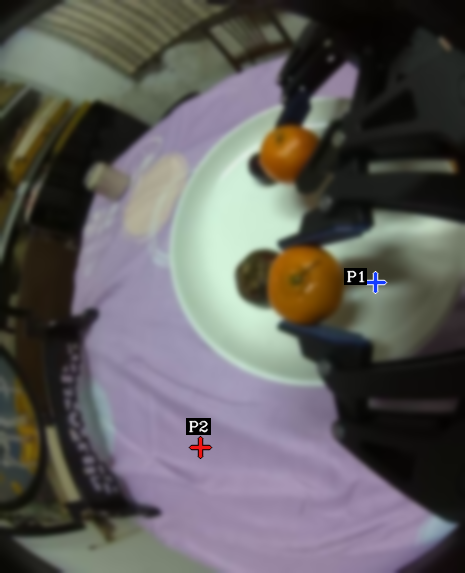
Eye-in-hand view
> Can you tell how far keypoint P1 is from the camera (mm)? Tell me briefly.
127 mm or so.
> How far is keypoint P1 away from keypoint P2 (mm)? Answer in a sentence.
The distance is about 216 mm.
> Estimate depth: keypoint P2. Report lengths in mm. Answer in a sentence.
The camera is 179 mm from keypoint P2.
